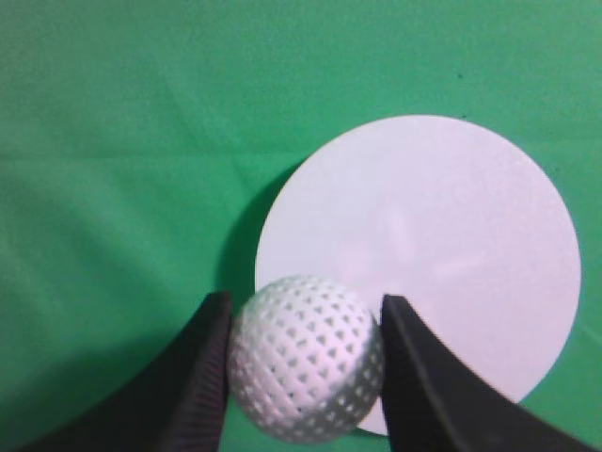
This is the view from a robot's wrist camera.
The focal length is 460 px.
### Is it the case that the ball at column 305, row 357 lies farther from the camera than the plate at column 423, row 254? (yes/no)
no

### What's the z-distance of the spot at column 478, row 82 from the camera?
about 17.7 cm

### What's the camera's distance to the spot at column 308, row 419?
about 9.4 cm

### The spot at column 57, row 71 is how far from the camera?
about 20.6 cm

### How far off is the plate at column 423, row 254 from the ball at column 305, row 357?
about 9.2 cm

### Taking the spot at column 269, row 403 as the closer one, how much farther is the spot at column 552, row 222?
about 7.5 cm

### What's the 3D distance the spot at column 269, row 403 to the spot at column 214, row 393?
about 1.2 cm

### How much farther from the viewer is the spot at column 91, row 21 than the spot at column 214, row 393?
about 11.3 cm

